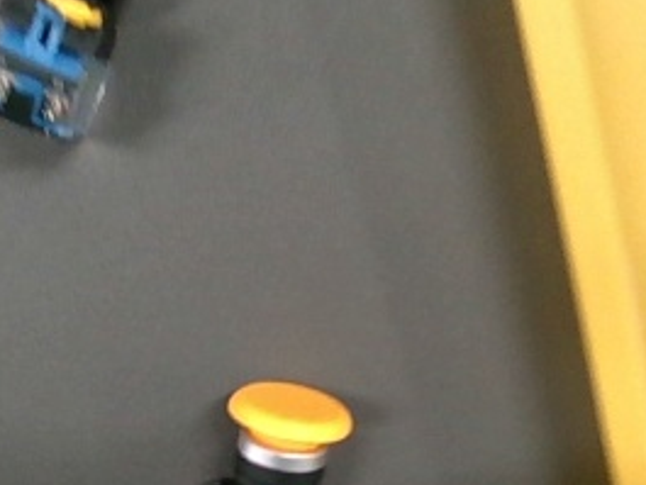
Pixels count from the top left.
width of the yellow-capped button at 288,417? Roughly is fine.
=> I'd estimate 4 centimetres.
